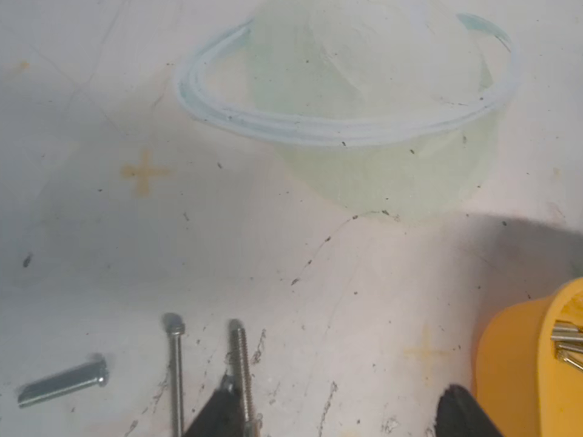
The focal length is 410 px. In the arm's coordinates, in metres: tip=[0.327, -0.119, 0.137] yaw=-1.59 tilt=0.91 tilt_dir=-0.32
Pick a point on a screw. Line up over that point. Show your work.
Screw: pixel (236, 326)
Going straight down, the gripper lands at: (250, 364)
Error right in the image ≈ -0.007 m
Error up in the image ≈ 0.017 m
Image right, in the arm's axes = (cos(yaw), sin(yaw)) = (cos(-1.59), sin(-1.59)) = (-0.019, -1.000)
Image up, in the arm's axes = (-sin(yaw), cos(yaw)) = (1.000, -0.019)
Move = error right * image right + error up * image up = -0.007 * (-0.019, -1.000) + 0.017 * (1.000, -0.019) = (0.017, 0.007) m
New position = tip + move = (0.327, -0.119) + (0.017, 0.007) = (0.344, -0.112) m
Distance to move = sqrt(0.017^2 + 0.007^2) = 0.018 m
Lined up before moving (within 0.02 m)? 0.018 < 0.02, so yes
